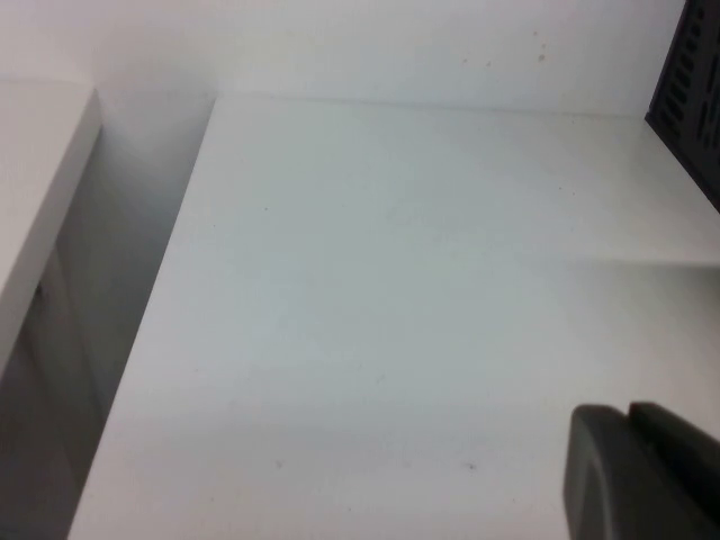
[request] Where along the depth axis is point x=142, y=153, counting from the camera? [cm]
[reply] 62 centimetres
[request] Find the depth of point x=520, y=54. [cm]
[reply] 56 centimetres
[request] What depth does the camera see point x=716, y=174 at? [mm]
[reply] 490 millimetres
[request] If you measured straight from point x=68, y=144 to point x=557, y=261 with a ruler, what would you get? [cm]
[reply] 36 centimetres
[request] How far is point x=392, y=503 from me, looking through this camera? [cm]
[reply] 28 centimetres
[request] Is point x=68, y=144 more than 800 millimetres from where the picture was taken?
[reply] no
